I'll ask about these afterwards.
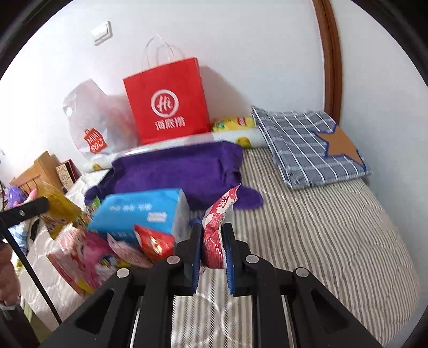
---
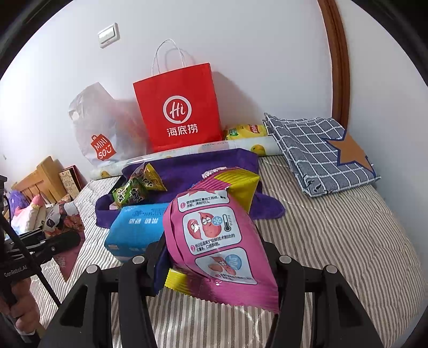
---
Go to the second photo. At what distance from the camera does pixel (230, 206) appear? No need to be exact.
0.09 m
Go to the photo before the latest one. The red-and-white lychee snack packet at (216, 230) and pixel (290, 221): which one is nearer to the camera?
the red-and-white lychee snack packet at (216, 230)
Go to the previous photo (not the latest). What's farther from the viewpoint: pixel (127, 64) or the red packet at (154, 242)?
pixel (127, 64)
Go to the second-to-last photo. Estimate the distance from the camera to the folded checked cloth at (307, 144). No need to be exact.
0.35 m
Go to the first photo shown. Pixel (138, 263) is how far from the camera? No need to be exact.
0.18 m
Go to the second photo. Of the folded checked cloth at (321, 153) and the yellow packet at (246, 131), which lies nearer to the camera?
the folded checked cloth
